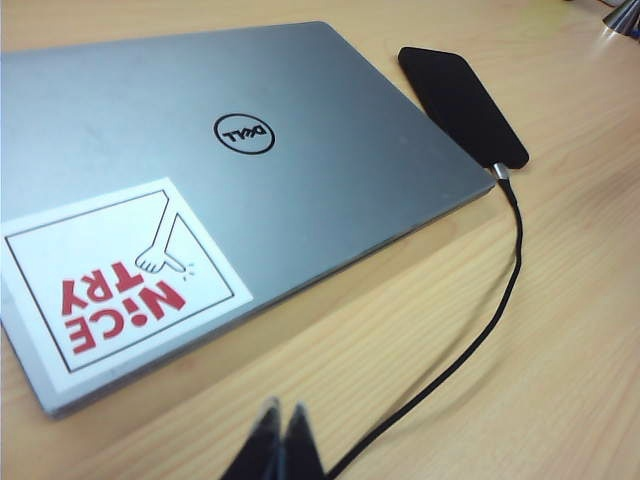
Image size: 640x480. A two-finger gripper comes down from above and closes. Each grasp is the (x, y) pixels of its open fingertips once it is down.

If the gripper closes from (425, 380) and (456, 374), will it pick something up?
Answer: No

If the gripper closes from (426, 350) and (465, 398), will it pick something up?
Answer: Yes

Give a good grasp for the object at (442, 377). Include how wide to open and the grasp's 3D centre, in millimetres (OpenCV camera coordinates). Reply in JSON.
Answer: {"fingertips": [[416, 365], [450, 406]], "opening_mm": 26, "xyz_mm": [57, 78, 247]}

